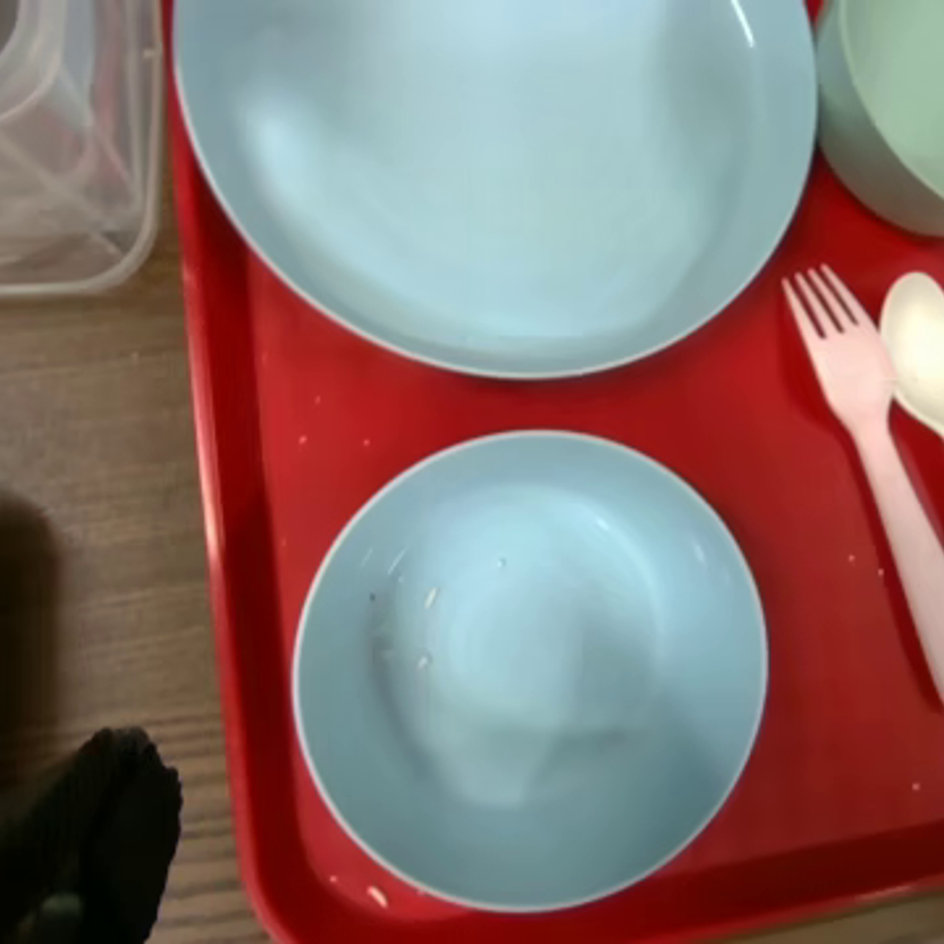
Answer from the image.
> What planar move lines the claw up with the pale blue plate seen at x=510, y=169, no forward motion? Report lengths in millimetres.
left: 22 mm; up: 42 mm
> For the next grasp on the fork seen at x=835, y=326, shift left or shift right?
right
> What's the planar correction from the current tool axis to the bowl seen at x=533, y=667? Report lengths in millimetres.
left: 14 mm; down: 92 mm
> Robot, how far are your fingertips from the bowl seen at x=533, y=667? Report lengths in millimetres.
162 mm
